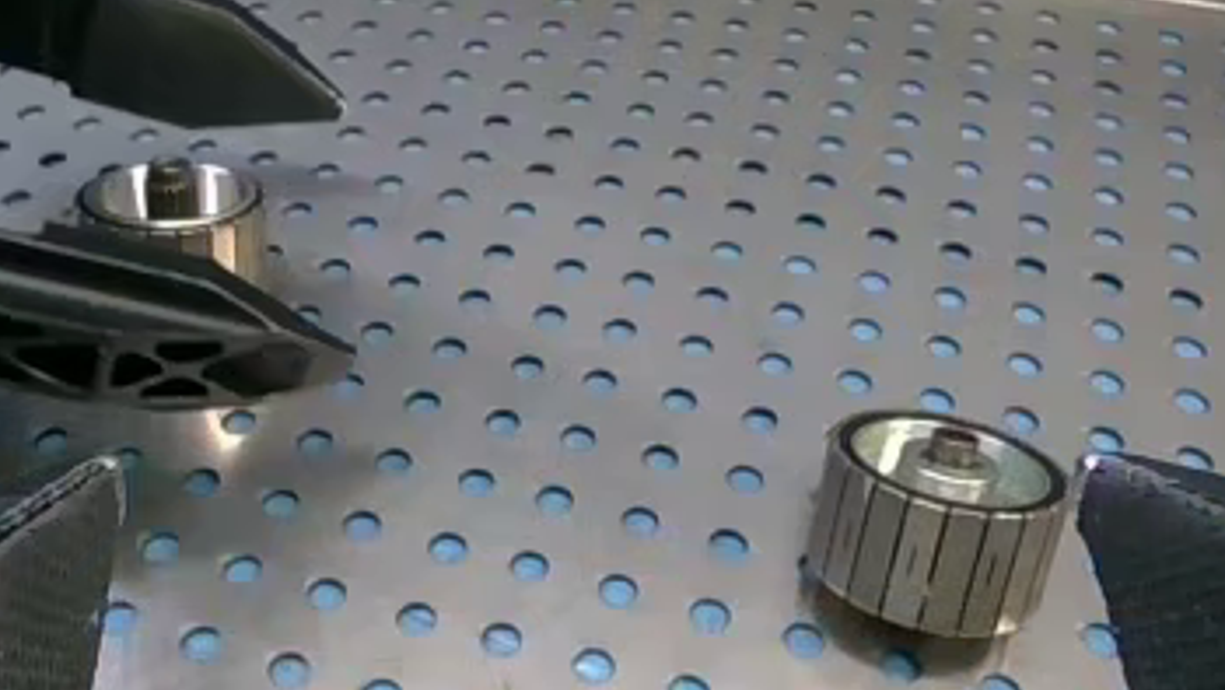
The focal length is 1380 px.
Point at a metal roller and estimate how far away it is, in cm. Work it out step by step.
Location: (936, 513)
Opposite edges: (820, 501), (1053, 548)
Span in pixels = √((1053 − 820)² + (548 − 501)²) = 238 px
Physical span ≈ 3.4 cm
Distance from the camera = focal length × physical span / span in pixels = 1380 × 3.4 / 238 = 19.7 cm
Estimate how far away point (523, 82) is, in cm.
33.1
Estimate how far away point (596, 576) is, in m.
0.227
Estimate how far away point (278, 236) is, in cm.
29.0
